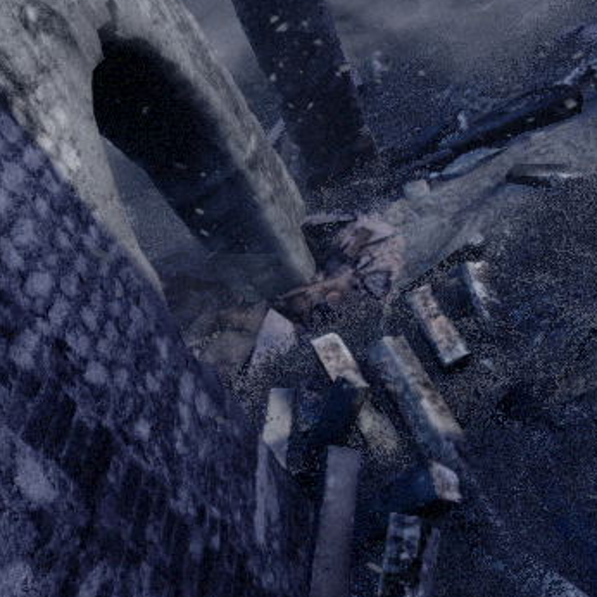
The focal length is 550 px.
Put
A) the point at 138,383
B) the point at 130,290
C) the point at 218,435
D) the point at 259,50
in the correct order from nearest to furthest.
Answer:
the point at 138,383, the point at 130,290, the point at 218,435, the point at 259,50

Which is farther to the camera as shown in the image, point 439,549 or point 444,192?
point 444,192

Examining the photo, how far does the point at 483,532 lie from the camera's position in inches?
116

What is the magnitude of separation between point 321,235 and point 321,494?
3.90 metres

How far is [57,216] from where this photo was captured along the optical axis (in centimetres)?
211

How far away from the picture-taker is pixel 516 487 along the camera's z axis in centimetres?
295

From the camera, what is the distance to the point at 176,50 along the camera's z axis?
14.8 ft

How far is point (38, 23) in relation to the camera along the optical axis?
106 inches

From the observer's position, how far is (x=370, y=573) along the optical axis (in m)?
2.93

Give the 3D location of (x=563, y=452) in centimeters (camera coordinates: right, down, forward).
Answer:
(146, 88, 311)

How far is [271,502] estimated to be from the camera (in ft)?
9.46

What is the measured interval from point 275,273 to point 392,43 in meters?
5.63

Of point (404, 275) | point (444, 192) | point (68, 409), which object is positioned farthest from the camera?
point (444, 192)

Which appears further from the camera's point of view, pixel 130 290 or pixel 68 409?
pixel 130 290

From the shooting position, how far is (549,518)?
9.49 ft

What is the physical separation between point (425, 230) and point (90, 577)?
502cm

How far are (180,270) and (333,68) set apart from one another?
2847 millimetres

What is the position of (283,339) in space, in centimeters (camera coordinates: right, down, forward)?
(-16, 43, 544)

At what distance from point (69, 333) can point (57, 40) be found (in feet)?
5.41

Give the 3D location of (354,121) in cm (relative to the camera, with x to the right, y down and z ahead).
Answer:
(60, -196, 690)

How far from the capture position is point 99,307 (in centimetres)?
210

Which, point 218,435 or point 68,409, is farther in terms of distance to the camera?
point 218,435

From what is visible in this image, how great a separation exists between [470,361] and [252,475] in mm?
1812
